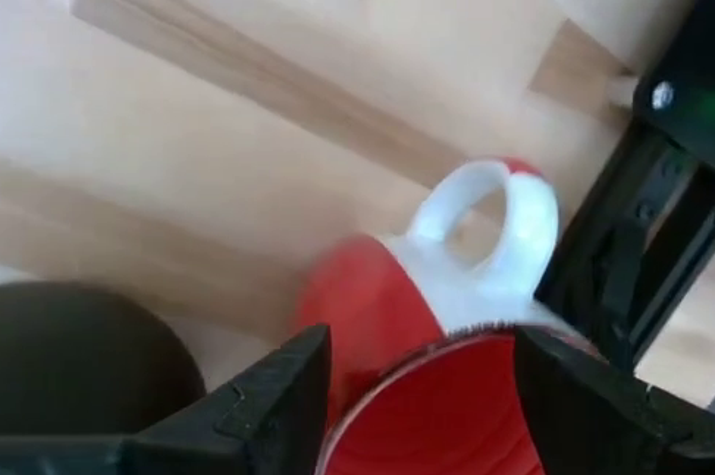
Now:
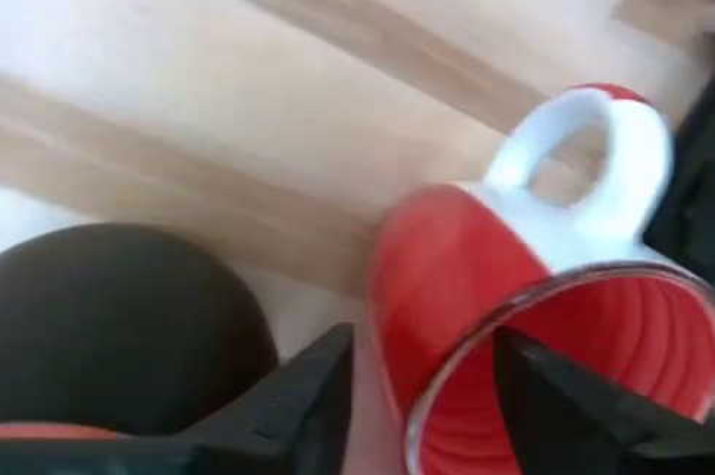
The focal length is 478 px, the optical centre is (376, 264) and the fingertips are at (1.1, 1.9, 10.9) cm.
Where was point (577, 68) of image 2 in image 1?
[498, 131]
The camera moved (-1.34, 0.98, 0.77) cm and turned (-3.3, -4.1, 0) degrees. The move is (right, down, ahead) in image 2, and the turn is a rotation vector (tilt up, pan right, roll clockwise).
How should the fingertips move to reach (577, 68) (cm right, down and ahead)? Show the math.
Match in image 1: (498, 131)
Lens distortion: small
With the camera's turn undone = (498, 131) rotated by (3.3, 4.1, 0) degrees = (538, 98)
Disparity in x = 538 - 577 = -39 px
Pixels from centre = 538 - 376 = 162 px
Depth = (focal length * move right - pixels from centre * move ahead) / disparity = (478 * (-1.34) - 162 * 0.77) / (-39) = (-640.52 - 124.74) / (-39) = -765.26 / (-39) = 19.6 cm
Right of the camera = (x - centre x) * depth / focal length = (577 - 376) * 19.6 / 478 = 8.2 cm
Down from the camera = (y - centre y) * depth / focal length = (68 - 264) * 19.6 / 478 = -8.0 cm
Offset = (right, down, depth) - fingertips = (8.2, -8.0, 19.6) - (1.1, 1.9, 10.9) = (7.1, -9.9, 8.7) cm
Between the fingers? no
